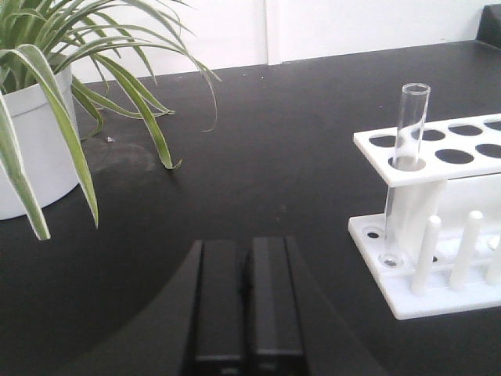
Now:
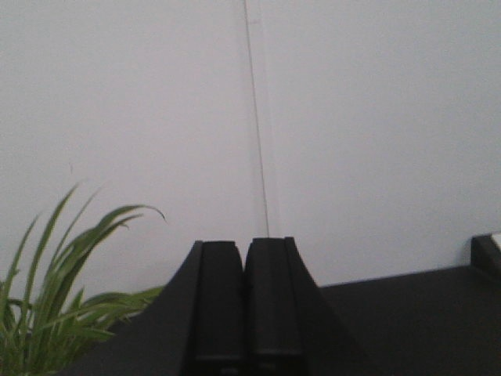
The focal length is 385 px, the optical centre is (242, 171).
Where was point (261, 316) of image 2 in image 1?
on the gripper
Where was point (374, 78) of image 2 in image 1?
out of view
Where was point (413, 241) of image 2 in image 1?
[421, 9]
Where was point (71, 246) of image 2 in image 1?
out of view
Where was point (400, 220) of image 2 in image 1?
out of view
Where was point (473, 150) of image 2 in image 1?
out of view
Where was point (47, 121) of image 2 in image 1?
out of view
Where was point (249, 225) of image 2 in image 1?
out of view
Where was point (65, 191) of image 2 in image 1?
out of view
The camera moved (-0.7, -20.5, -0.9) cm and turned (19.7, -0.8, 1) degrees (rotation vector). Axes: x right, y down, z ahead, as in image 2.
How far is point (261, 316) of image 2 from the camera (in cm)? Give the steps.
In image 1: it moves with the camera, so can't triangulate
Estimated depth ≈ 8.2 cm
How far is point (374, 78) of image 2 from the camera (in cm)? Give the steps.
In image 1: out of view, so can't triangulate
Estimated depth ≈ 77.9 cm
